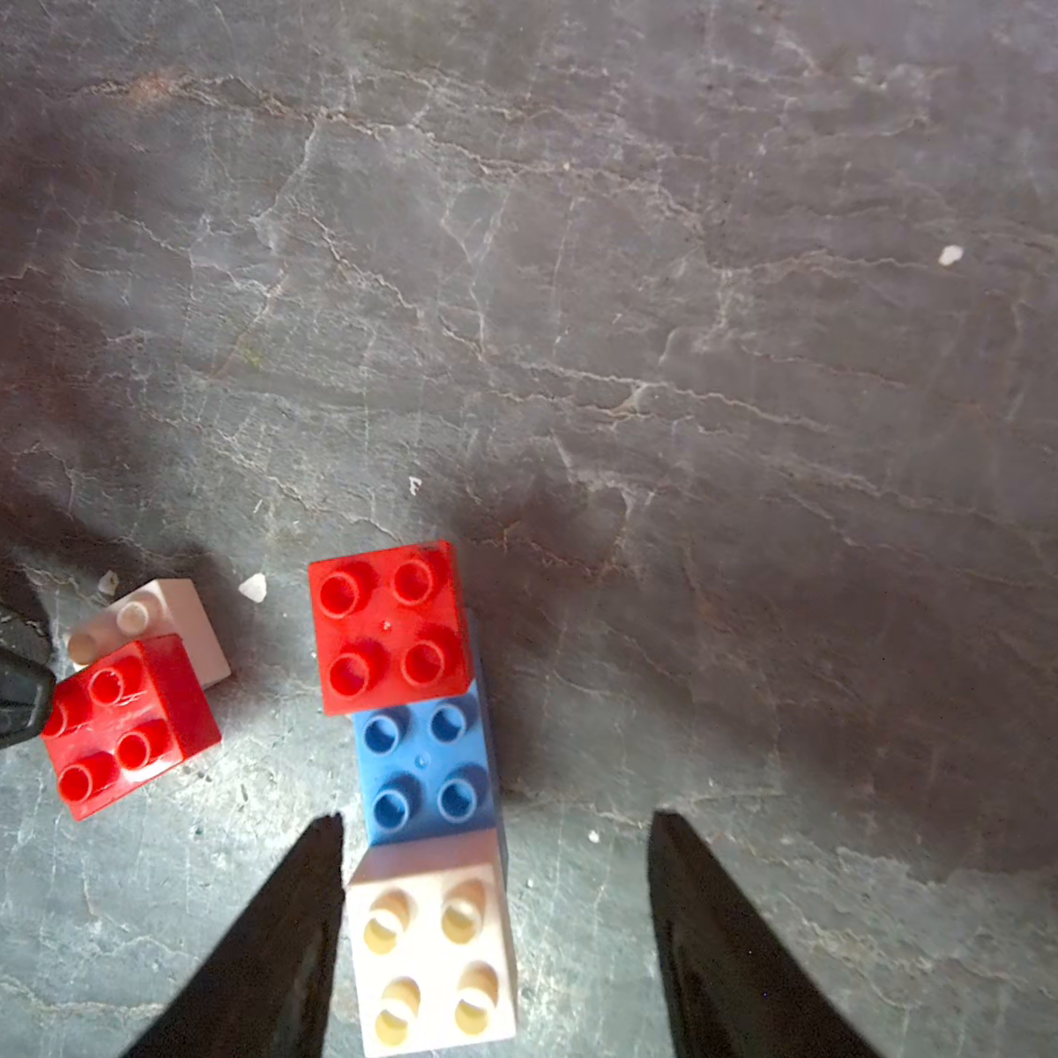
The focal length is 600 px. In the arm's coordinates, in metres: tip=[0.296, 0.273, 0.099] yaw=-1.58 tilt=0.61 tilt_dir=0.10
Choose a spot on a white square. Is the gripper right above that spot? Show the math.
White square: at (435, 947)
Spot straight below the gripper: (513, 742)
Gap right in the picture ≈ -0.014 m
Gap up in the picture ≈ -0.026 m
Picture right, in the arm's axes = (cos(yaw), sin(yaw)) = (cos(-1.58), sin(-1.58)) = (-0.009, -1.000)
Picture up, in the arm's axes = (-sin(yaw), cos(yaw)) = (1.000, -0.009)
Move = gap right × picture right + gap up × picture up = -0.014 × (-0.009, -1.000) + (-0.026) × (1.000, -0.009) = (-0.026, 0.014) m
Goal = tip + move = (0.296, 0.273) + (-0.026, 0.014) = (0.270, 0.287) m
Distance to move = √((-0.026)² + 0.014²) = 0.030 m
Lined up (within 0.02 m)? 0.030 ≥ 0.02, so no
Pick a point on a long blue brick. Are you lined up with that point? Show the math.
Long blue brick: at (426, 763)
Spot straight below the gripper: (513, 742)
Gap right in the picture ≈ -0.020 m
Gap up in the picture ≈ 0.003 m
Picture right, in the arm's axes = (cos(yaw), sin(yaw)) = (cos(-1.58), sin(-1.58)) = (-0.009, -1.000)
Picture up, in the arm's axes = (-sin(yaw), cos(yaw)) = (1.000, -0.009)
Move = gap right × picture right + gap up × picture up = -0.020 × (-0.009, -1.000) + 0.003 × (1.000, -0.009) = (0.003, 0.020) m
Goal = tip + move = (0.296, 0.273) + (0.003, 0.020) = (0.299, 0.293) m
Distance to move = √(0.003² + 0.020²) = 0.02022 m
Lined up (within 0.02 m)? 0.02022 ≥ 0.02, so no
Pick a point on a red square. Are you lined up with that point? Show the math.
Red square: at (389, 628)
Spot straight below the gripper: (513, 742)
Gap right in the picture ≈ -0.024 m
Gap up in the picture ≈ 0.034 m
Picture right, in the arm's axes = (cos(yaw), sin(yaw)) = (cos(-1.58), sin(-1.58)) = (-0.009, -1.000)
Picture up, in the arm's axes = (-sin(yaw), cos(yaw)) = (1.000, -0.009)
Move = gap right × picture right + gap up × picture up = -0.024 × (-0.009, -1.000) + 0.034 × (1.000, -0.009) = (0.034, 0.024) m
Goal = tip + move = (0.296, 0.273) + (0.034, 0.024) = (0.330, 0.297) m
Distance to move = √(0.034² + 0.024²) = 0.042 m
Lined up (within 0.02 m)? 0.042 ≥ 0.02, so no
